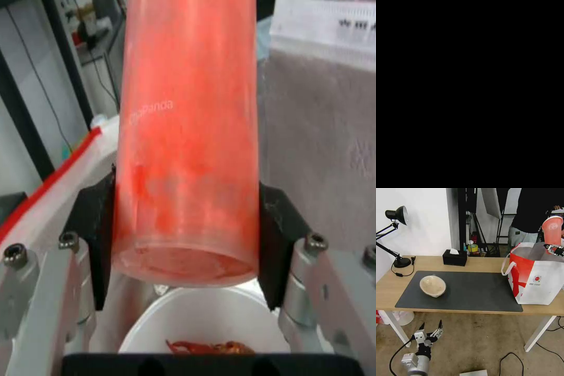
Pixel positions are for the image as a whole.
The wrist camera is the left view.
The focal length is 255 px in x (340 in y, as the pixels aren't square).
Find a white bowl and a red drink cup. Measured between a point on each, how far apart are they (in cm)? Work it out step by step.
White bowl: pixel (201, 323), depth ≈ 36.0 cm
Red drink cup: pixel (188, 157), depth ≈ 9.0 cm
Offset in the image plane ≈ 16.3 cm
Depth offset = 36.0 - 9.0 = 27.0 cm
Distance = sqrt(offset in the image plane^2 + depth offset^2) = sqrt(16.3^2 + 27.0^2) = 31.5 cm
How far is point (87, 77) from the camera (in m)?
1.48
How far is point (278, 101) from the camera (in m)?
0.27
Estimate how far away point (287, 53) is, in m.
0.24
